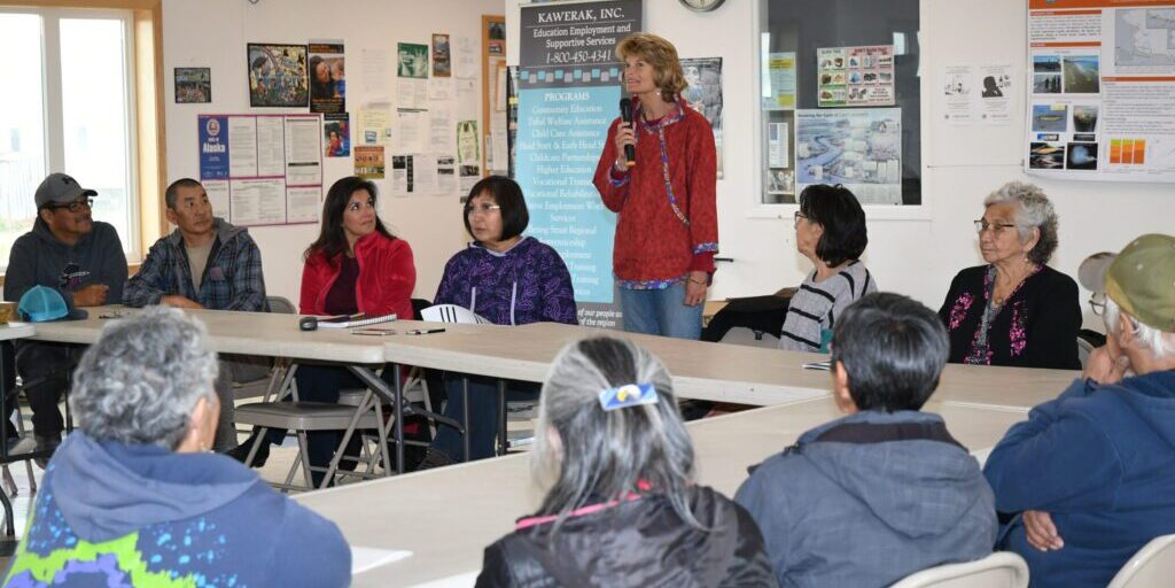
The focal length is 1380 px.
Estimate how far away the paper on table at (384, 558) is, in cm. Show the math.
Edges: (352, 554), (412, 554)
Actual size ≈ 9.4 cm
Size in pixels = 412 - 352 = 60 px
Distance = focal length * actual size / size in pixels = 1380 * 9.4 / 60 = 216.2 cm
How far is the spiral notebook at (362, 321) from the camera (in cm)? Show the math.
Edges: (316, 324), (398, 317)
Actual size ≈ 29.1 cm
Size in pixels = sqrt((398 - 316)^2 + (324 - 317)^2) = 82 px
Distance = focal length * actual size / size in pixels = 1380 * 29.1 / 82 = 489.7 cm
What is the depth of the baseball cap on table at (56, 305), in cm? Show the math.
Edges: (17, 312), (86, 313)
Actual size ≈ 25.9 cm
Size in pixels = sqrt((86 - 17)^2 + (313 - 312)^2) = 69 px
Distance = focal length * actual size / size in pixels = 1380 * 25.9 / 69 = 518.0 cm
